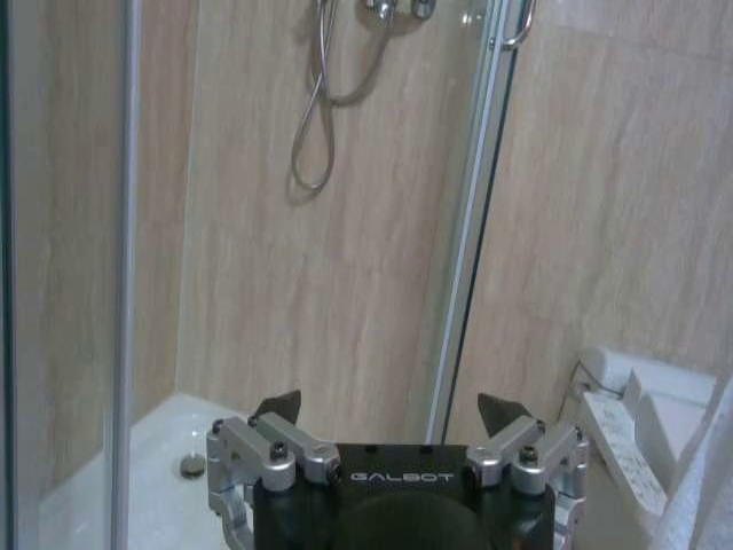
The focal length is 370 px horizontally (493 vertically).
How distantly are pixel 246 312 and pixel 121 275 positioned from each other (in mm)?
789

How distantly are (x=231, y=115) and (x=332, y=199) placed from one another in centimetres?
35.8

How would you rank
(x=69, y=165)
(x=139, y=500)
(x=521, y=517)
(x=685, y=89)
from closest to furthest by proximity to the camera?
1. (x=521, y=517)
2. (x=69, y=165)
3. (x=139, y=500)
4. (x=685, y=89)

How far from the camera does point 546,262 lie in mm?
1071

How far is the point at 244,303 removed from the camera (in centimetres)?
115.6

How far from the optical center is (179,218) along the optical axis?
3.686 feet

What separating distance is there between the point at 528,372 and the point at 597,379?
0.601ft

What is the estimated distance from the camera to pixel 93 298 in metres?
0.877

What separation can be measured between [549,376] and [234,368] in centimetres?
96.6

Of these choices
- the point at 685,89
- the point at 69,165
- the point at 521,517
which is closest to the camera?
the point at 521,517

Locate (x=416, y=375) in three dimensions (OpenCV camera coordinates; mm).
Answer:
(132, 218, 1131)

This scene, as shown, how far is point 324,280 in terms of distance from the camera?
1.128 meters

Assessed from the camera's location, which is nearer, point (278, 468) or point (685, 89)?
point (278, 468)

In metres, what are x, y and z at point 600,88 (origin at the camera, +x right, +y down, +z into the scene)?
(0.623, -0.391, 1.014)

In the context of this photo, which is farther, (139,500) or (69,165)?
(139,500)

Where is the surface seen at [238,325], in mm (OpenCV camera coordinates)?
(-421, 110, 1165)

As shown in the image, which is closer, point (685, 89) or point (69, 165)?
point (69, 165)

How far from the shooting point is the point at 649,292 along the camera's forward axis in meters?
1.055

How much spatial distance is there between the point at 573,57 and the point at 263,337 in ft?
3.530

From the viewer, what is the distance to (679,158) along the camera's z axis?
1012mm

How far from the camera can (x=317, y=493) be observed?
131 millimetres

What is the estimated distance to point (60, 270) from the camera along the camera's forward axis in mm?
792

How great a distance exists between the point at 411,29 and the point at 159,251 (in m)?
0.861
